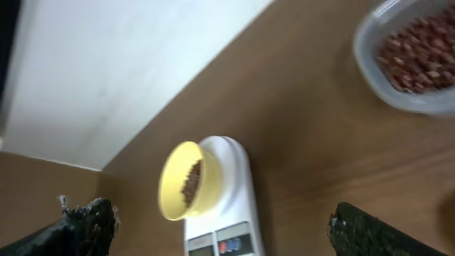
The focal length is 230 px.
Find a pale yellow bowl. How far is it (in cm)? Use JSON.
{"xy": [188, 153], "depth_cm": 39.1}
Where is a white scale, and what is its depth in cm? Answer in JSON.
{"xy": [222, 232], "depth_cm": 33.3}
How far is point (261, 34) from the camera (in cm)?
47.8
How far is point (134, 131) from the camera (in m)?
0.843
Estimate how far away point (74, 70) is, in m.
0.604
